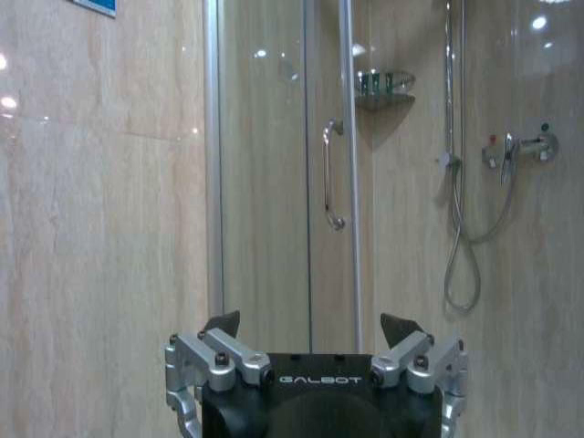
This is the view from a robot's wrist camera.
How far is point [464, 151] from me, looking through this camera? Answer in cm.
115.5

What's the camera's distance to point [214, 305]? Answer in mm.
868

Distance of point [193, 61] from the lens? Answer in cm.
86.1

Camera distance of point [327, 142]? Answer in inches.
22.1

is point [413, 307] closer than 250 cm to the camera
yes

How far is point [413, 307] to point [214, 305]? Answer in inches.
33.8

